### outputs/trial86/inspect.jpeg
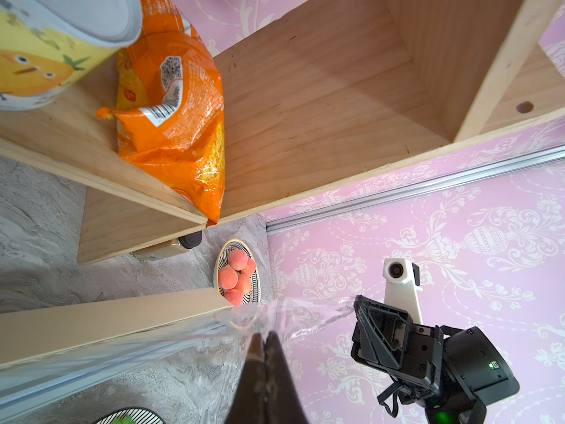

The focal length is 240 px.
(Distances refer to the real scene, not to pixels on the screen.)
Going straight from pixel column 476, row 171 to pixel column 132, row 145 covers 951 millimeters.
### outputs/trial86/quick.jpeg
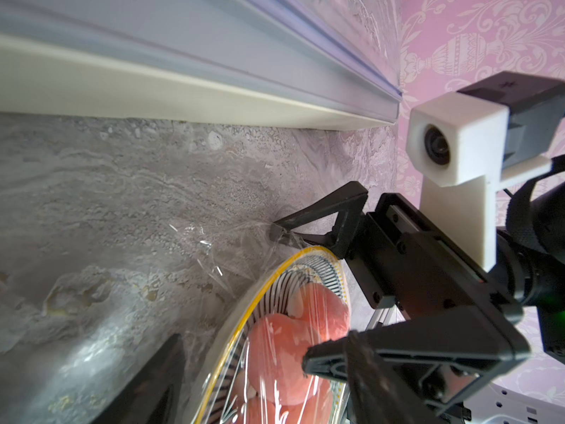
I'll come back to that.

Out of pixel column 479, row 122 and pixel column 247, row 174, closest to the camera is pixel column 479, row 122.
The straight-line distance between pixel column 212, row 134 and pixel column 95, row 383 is 123 millimeters.
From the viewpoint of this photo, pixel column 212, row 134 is 137 millimeters away.
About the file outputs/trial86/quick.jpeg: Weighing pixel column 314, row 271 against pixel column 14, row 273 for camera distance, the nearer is pixel column 14, row 273.
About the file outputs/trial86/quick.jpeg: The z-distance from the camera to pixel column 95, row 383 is 96 millimeters.
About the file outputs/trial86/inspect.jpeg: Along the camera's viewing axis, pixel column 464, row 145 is 175 millimeters out.
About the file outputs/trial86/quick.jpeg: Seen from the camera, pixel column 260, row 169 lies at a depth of 176 millimeters.
